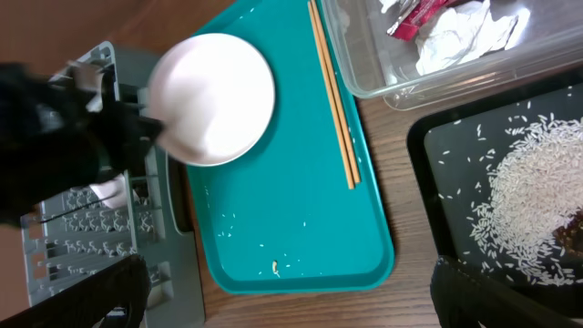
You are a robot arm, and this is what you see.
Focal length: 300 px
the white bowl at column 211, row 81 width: 18.5 centimetres.
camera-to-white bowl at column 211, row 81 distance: 43.8 centimetres.
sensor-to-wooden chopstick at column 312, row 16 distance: 36.9 centimetres.
